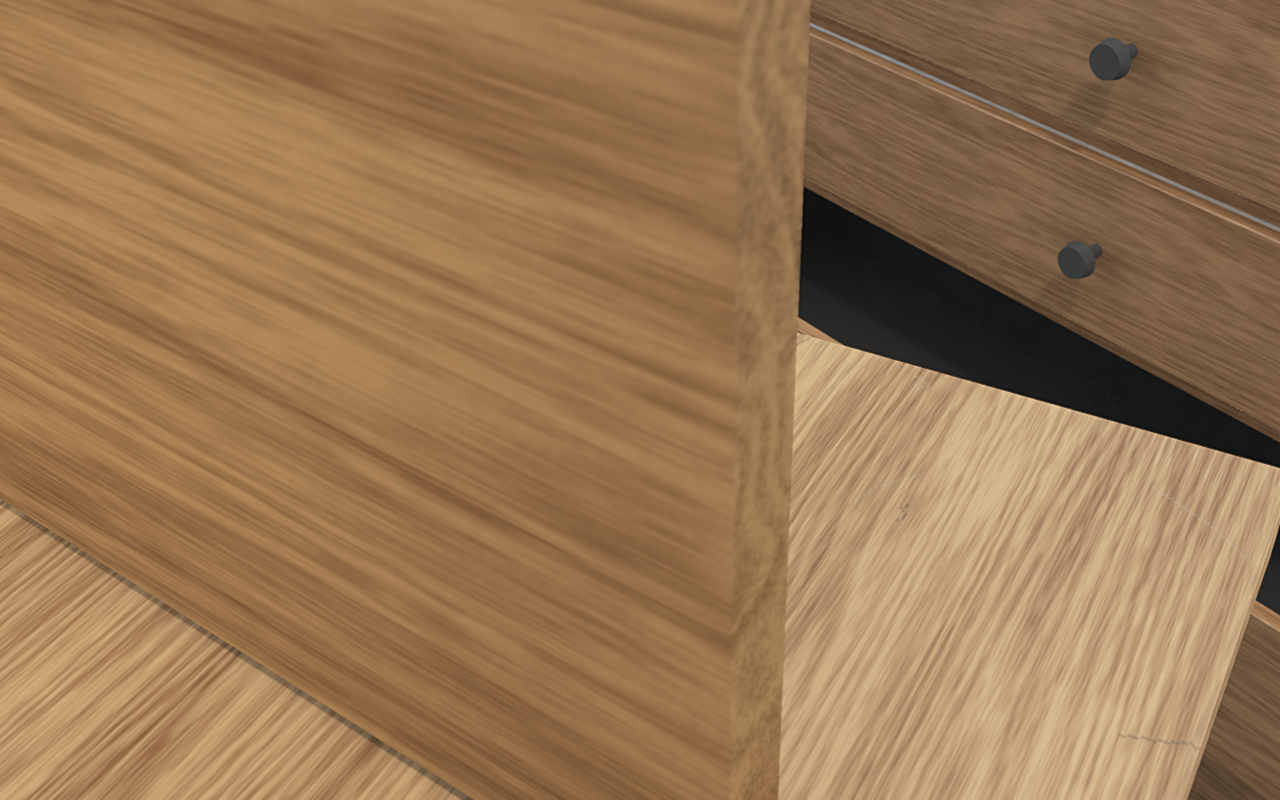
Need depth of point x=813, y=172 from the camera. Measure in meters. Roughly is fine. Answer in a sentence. The depth is 1.31 m.
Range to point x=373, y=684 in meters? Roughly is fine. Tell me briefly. Approximately 0.28 m.
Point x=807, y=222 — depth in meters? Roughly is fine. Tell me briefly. About 1.52 m from the camera.
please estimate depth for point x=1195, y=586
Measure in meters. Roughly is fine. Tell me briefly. 0.33 m.
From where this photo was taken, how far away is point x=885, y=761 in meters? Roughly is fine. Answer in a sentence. It's roughly 0.29 m from the lens.
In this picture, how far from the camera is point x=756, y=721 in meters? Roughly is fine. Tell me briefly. 0.23 m.
